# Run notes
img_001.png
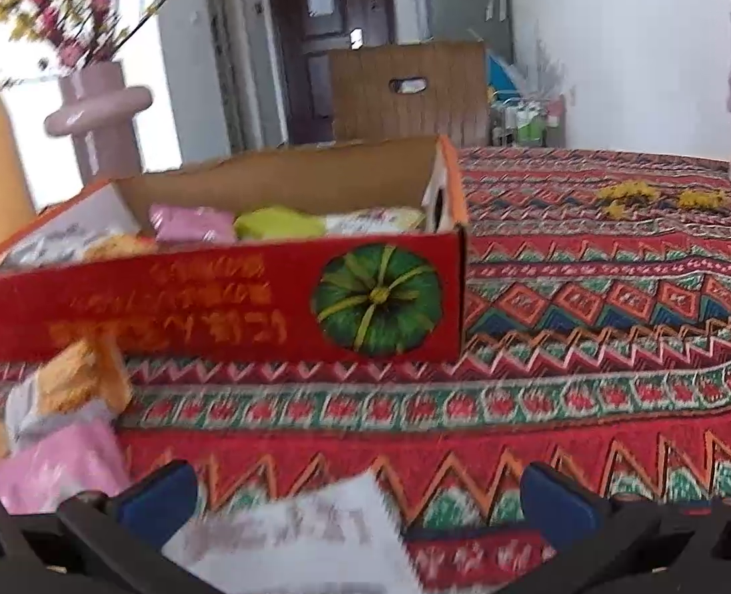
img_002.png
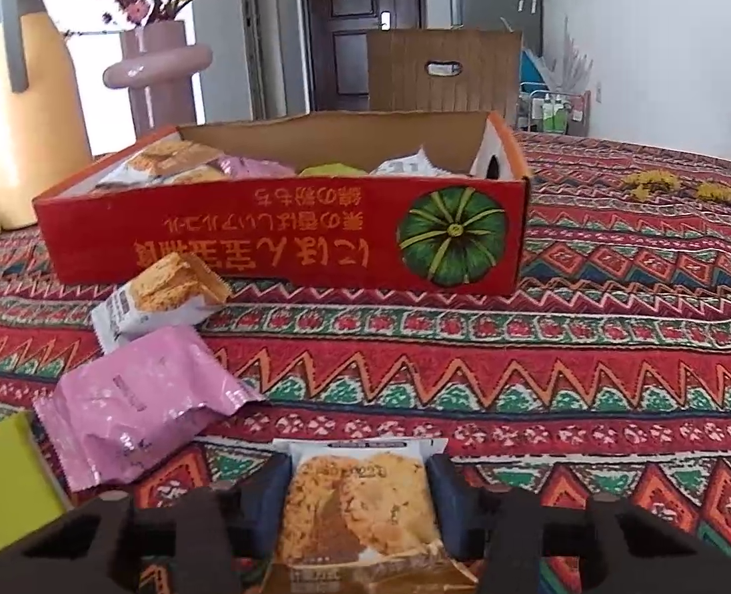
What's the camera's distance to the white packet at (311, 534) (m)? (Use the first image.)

0.140 meters

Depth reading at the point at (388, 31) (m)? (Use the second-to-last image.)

4.211 meters

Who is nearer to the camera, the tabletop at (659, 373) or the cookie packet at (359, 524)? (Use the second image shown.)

the cookie packet

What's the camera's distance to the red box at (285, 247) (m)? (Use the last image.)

0.279 meters

